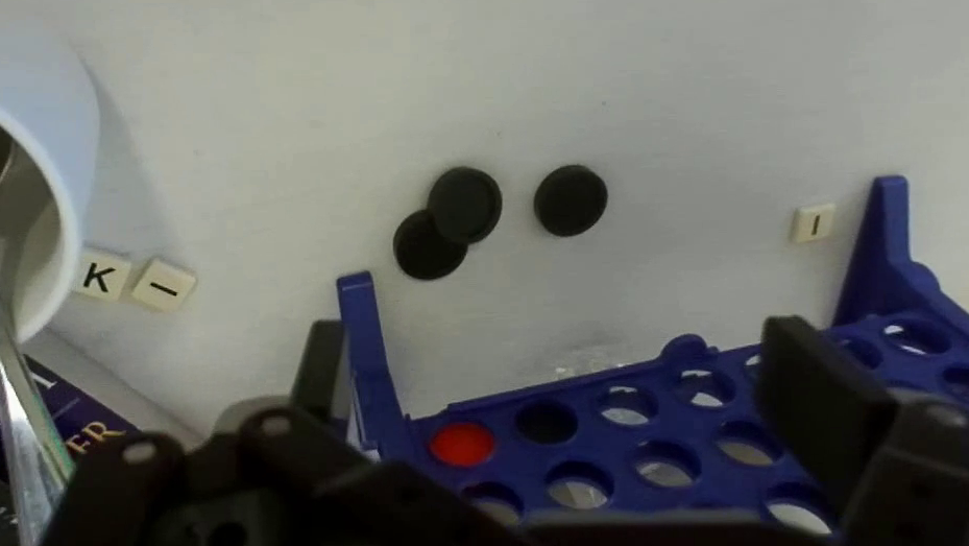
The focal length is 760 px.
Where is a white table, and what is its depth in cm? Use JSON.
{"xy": [242, 58], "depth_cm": 26.0}
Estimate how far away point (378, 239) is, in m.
0.32
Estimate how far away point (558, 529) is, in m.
0.10
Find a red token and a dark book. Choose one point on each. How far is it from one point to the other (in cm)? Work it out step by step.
Red token: pixel (462, 445), depth ≈ 29.9 cm
Dark book: pixel (73, 400), depth ≈ 29.0 cm
Offset across the image ≈ 14.9 cm
Depth offset = 29.9 − 29.0 = 0.9 cm
Distance = √(offset across the image² + depth offset²) = √(14.9² + 0.9²) = 14.9 cm
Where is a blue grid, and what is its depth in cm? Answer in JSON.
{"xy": [519, 459], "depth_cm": 29.0}
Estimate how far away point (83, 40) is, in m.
0.24
